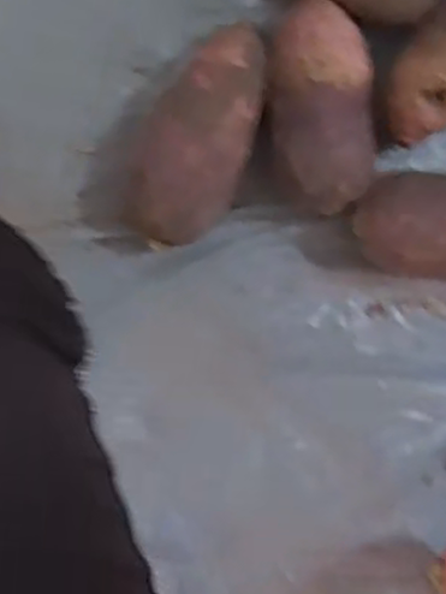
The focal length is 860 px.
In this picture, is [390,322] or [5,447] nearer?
[5,447]

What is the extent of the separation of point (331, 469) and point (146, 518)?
155mm

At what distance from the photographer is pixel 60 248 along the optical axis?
0.637 meters

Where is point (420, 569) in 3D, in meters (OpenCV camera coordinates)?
(0.158, 0.220, 0.713)

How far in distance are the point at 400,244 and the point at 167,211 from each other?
16.8 cm

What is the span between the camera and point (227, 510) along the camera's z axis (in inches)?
26.28

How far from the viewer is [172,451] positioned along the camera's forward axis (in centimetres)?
66.1

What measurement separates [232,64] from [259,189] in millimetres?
94

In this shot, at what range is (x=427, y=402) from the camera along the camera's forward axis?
711 mm

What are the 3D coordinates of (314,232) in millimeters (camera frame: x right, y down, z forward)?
(70, -50, 682)

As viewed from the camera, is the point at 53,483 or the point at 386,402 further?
the point at 386,402

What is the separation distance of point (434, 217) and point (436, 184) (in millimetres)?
23

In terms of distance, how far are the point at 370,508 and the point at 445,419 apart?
93mm

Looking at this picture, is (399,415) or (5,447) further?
(399,415)

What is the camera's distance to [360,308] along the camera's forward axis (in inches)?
27.77

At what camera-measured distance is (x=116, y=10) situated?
0.668m

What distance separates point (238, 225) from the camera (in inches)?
26.39

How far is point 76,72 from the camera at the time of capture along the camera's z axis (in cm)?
66.3

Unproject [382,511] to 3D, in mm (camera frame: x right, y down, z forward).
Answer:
(128, 173, 709)

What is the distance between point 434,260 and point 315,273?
93mm

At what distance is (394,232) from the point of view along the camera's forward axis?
24.89 inches
